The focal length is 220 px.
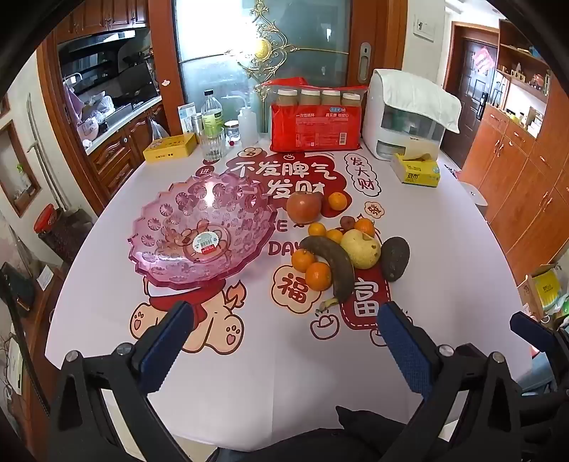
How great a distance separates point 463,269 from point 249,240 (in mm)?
462

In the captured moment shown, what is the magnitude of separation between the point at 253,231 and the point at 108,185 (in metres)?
1.435

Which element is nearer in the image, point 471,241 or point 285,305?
point 285,305

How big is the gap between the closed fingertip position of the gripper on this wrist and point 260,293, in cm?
22.2

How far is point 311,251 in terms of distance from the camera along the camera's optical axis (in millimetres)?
369

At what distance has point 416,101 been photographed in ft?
1.413

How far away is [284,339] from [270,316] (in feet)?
0.142

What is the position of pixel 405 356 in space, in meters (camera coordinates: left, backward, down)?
(-0.053, -0.074, 0.050)

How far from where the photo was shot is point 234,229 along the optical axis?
425mm

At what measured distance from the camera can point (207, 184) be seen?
0.443 m

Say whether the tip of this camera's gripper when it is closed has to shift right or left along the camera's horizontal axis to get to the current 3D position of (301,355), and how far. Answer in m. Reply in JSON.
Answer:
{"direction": "right", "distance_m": 0.026}

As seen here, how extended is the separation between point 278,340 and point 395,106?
608mm

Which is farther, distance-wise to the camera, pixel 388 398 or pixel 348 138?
pixel 348 138

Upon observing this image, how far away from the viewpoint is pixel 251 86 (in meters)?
0.633

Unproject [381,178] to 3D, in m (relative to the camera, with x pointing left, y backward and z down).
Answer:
(-0.276, -0.557, -0.178)

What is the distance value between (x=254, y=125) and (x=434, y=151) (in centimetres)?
57.2

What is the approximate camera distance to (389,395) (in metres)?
0.231

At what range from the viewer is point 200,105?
675 millimetres

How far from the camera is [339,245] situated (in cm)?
34.9

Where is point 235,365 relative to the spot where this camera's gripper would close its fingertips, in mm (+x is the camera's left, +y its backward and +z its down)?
(68, -138, 141)

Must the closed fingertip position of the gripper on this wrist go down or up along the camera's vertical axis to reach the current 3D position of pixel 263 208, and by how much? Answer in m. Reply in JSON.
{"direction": "up", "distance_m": 0.092}

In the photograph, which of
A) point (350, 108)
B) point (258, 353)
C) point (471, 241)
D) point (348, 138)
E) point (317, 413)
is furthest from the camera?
point (348, 138)

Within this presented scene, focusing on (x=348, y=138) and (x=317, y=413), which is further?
(x=348, y=138)

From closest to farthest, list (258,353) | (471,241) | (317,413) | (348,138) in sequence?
(317,413)
(258,353)
(471,241)
(348,138)

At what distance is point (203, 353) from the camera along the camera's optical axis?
0.910 ft

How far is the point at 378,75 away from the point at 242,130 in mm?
462

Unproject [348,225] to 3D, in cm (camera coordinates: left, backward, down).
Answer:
(-12.6, -41.0, -3.0)
